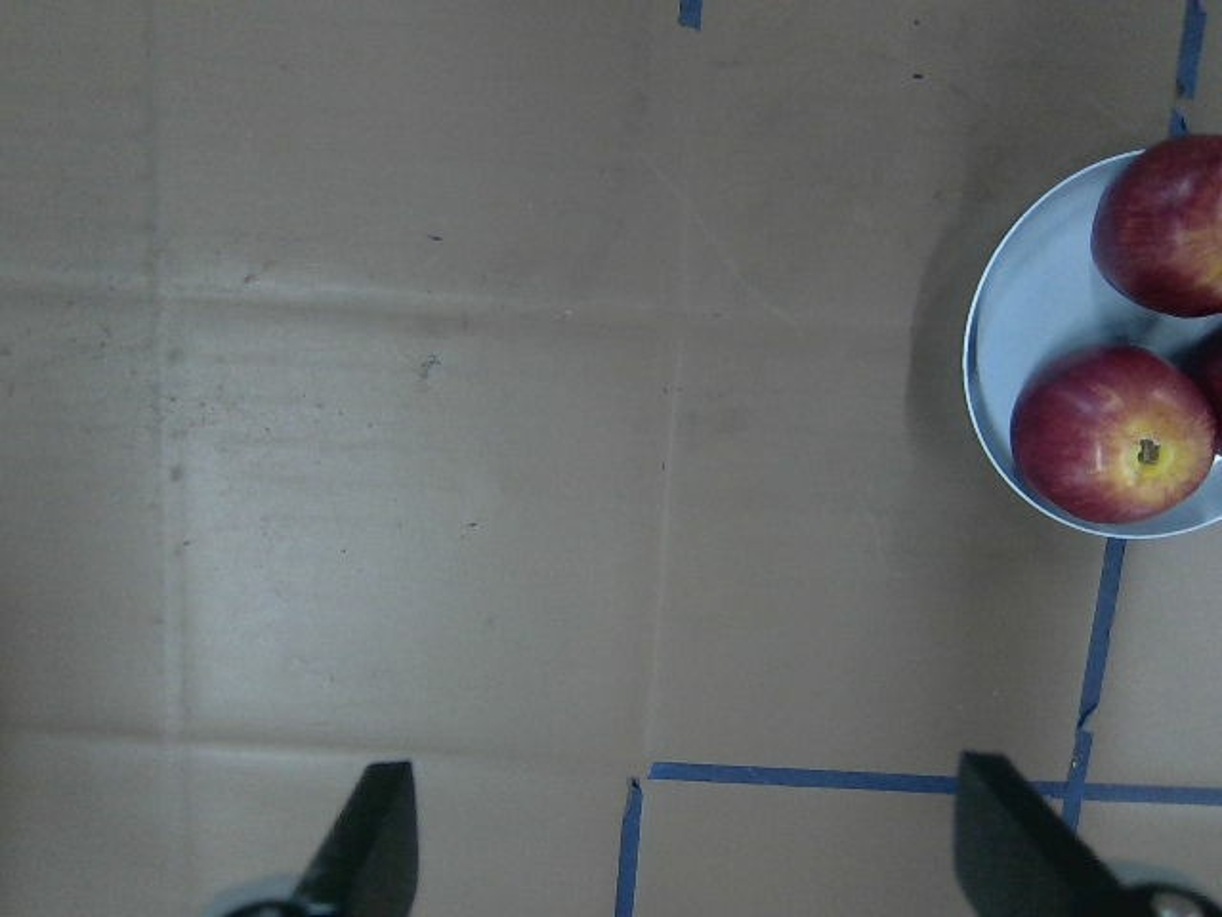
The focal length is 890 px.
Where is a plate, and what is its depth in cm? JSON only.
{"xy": [1045, 304], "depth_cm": 42.5}
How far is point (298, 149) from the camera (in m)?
0.413
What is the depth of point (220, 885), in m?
0.475
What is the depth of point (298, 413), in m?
0.433
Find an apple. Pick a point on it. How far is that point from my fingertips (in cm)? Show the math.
Where the fingertips would meet: at (680, 780), depth ≈ 16.0 cm
Apple: at (1114, 428), depth ≈ 37.2 cm
Forward = object depth - fingertip depth = 37.2 - 16.0 = 21.2 cm
Right of the fingertips ≈ 19.8 cm
Down from the fingertips ≈ -7.1 cm
Total distance = √(forward² + right² + down²) = √(21.2² + 19.8² + (-7.1)²) = 29.9 cm
